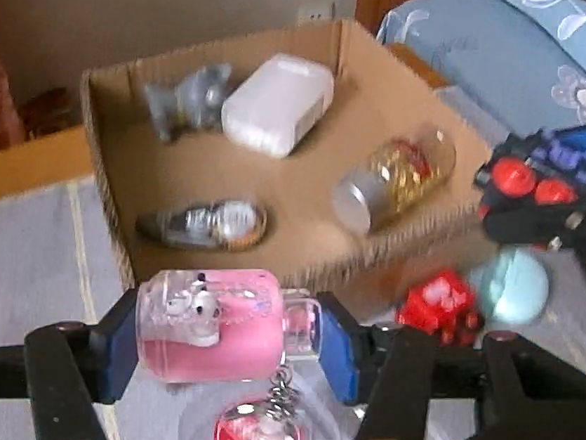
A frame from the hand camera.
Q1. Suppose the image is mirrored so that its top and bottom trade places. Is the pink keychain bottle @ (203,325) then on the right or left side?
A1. Left.

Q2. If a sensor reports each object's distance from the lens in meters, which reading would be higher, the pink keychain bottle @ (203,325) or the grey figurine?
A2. The grey figurine.

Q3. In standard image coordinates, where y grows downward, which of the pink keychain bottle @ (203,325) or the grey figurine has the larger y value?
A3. The pink keychain bottle.

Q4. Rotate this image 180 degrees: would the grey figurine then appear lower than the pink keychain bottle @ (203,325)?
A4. Yes.

